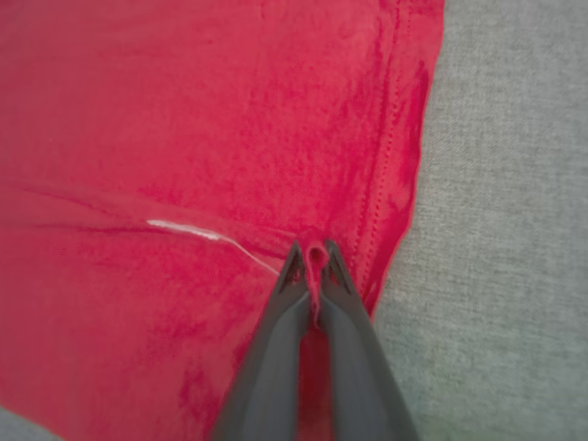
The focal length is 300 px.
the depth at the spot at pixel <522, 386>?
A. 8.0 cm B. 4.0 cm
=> A
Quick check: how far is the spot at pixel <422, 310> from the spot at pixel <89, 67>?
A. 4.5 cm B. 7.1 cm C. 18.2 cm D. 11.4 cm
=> C
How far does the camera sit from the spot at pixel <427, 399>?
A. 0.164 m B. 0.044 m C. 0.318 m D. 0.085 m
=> D
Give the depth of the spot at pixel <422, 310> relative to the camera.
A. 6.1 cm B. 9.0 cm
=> B
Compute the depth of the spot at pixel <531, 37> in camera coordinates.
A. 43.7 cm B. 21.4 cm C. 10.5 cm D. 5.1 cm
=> C
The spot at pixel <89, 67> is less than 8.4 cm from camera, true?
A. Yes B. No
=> B
